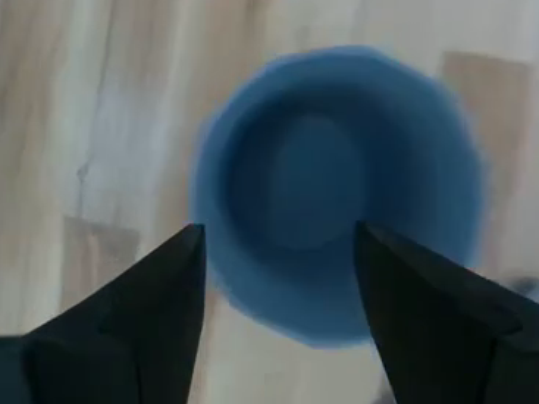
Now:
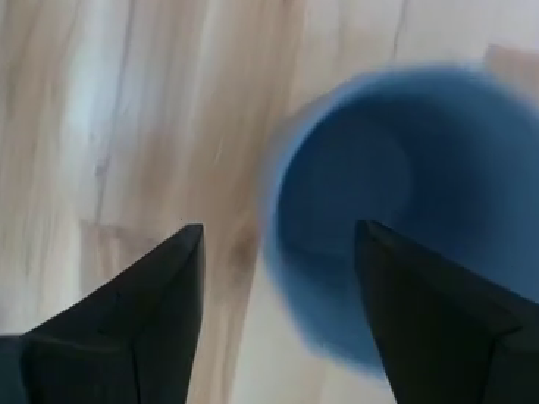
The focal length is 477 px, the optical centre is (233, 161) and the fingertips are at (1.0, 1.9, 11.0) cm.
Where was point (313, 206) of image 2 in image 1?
[278, 203]
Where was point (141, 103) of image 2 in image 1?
[119, 110]
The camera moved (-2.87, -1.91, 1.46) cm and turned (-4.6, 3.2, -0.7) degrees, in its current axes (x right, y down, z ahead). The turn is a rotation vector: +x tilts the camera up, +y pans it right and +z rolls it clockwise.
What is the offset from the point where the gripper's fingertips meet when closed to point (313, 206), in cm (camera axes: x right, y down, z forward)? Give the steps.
Match in image 1: (278, 203)
Lens distortion: small
Corrected for the turn = (278, 203) rotated by (4.6, -3.2, 0.7) degrees = (251, 165)
Disparity in x = 251 - 313 = -62 px
Pixels from centre = 251 - 233 = 18 px
Depth = (focal length * move right - pixels from centre * move ahead) / disparity = (477 * (-2.87) - 18 * 1.46) / (-62) = (-1368.99 - 26.28) / (-62) = -1395.27 / (-62) = 22.5 cm
Right of the camera = (x - centre x) * depth / focal length = (313 - 233) * 22.5 / 477 = 3.8 cm
Down from the camera = (y - centre y) * depth / focal length = (206 - 161) * 22.5 / 477 = 2.1 cm
From the fingertips = (right, down, depth) - fingertips = (3.8, 2.1, 22.5) - (1.0, 1.9, 11.0) = (2.8, 0.2, 11.5) cm
Between the fingers? no
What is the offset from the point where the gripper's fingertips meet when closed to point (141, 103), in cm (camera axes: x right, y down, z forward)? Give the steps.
Match in image 1: (119, 110)
Lens distortion: small
Corrected for the turn = (119, 110) rotated by (4.6, -3.2, 0.7) degrees = (90, 68)
Disparity in x = 90 - 141 = -51 px
Pixels from centre = 90 - 233 = -143 px
Depth = (focal length * move right - pixels from centre * move ahead) / disparity = (477 * (-2.87) - (-143) * 1.46) / (-51) = (-1368.99 - (-208.78)) / (-51) = -1160.21 / (-51) = 22.7 cm
Right of the camera = (x - centre x) * depth / focal length = (141 - 233) * 22.7 / 477 = -4.4 cm
Down from the camera = (y - centre y) * depth / focal length = (103 - 161) * 22.7 / 477 = -2.8 cm
From the fingertips = (right, down, depth) - fingertips = (-4.4, -2.8, 22.7) - (1.0, 1.9, 11.0) = (-5.4, -4.7, 11.7) cm
Between the fingers? no
